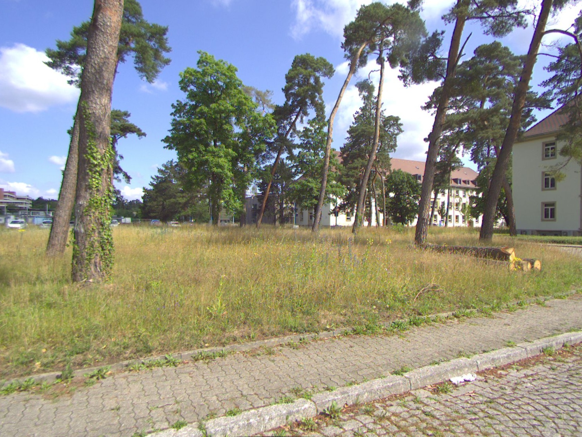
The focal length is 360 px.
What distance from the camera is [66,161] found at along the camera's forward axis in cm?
956

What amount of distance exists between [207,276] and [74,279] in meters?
2.18

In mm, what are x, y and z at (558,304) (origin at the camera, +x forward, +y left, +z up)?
(6749, -4855, -1514)

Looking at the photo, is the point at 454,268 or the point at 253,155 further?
the point at 253,155

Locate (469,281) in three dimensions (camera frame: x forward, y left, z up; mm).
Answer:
(7462, -3619, -1227)

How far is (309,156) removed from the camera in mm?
41941

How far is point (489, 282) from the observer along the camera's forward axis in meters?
7.47

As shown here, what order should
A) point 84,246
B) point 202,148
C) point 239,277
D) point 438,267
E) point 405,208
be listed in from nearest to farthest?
point 84,246 < point 239,277 < point 438,267 < point 202,148 < point 405,208

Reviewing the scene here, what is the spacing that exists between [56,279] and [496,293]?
25.3ft

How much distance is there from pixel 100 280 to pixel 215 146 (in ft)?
102

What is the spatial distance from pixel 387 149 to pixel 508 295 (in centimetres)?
6077

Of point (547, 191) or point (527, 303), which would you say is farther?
point (547, 191)

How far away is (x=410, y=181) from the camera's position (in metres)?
74.2

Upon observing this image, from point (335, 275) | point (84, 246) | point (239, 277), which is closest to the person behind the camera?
point (84, 246)

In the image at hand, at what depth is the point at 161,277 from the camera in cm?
616

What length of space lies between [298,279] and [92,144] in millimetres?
4199

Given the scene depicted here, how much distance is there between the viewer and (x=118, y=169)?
41897mm

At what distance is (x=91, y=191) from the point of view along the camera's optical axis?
5.64 metres

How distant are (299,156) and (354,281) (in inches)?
1451

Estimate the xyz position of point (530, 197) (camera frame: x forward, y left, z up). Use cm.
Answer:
(4559, -2945, 251)

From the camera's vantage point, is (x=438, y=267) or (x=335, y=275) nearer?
(x=335, y=275)

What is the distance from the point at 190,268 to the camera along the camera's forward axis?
7.19 meters

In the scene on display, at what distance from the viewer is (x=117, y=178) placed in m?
42.1
